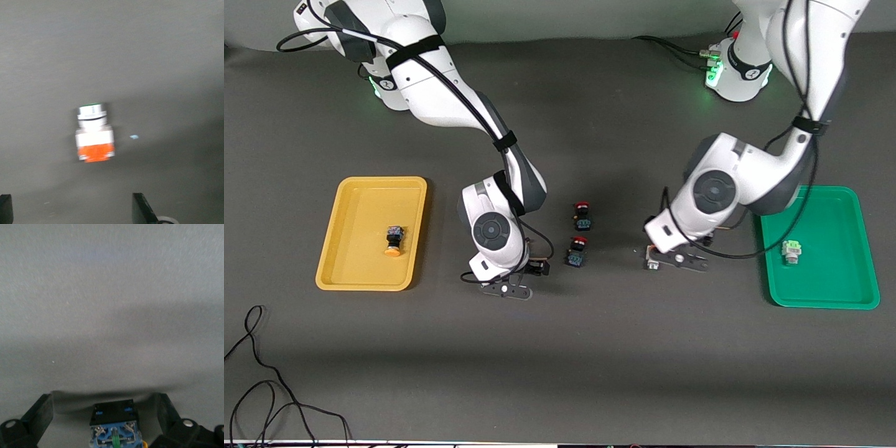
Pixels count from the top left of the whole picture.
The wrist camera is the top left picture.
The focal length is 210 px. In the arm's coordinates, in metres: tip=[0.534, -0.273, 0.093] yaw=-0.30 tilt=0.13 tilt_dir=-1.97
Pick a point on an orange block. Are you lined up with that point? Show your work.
Orange block: at (94, 132)
Spot straight below the gripper: (78, 161)
Gap right in the picture ≈ 0.021 m
Gap up in the picture ≈ 0.044 m
Picture right, in the arm's axes = (cos(yaw), sin(yaw)) = (cos(-0.30), sin(-0.30)) = (0.955, -0.296)
Picture up, in the arm's axes = (-sin(yaw), cos(yaw)) = (0.296, 0.955)
Move = gap right × picture right + gap up × picture up = 0.021 × (0.955, -0.296) + 0.044 × (0.296, 0.955) = (0.033, 0.036) m
Target = tip + move = (0.534, -0.273) + (0.033, 0.036) = (0.567, -0.237) m
Distance to move = √(0.033² + 0.036²) = 0.049 m
Lined up (within 0.02 m)? 0.049 ≥ 0.02, so no
